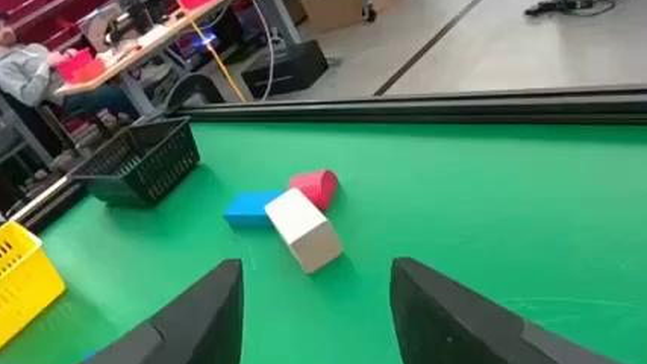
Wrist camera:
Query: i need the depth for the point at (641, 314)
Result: around 0.219m
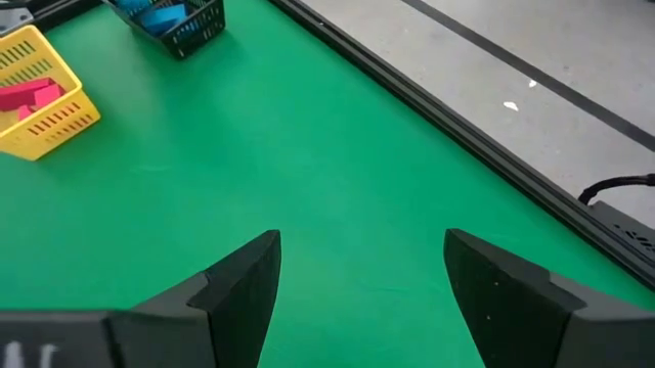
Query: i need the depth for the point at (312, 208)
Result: around 0.343m
